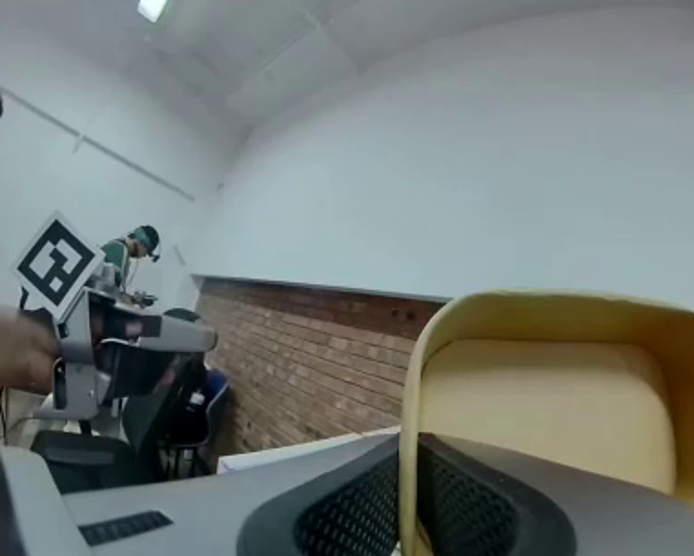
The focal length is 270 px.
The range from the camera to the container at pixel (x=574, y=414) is 0.102 metres.
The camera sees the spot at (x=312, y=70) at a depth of 2.083 metres.
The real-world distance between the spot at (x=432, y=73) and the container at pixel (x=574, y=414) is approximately 1.798 metres.
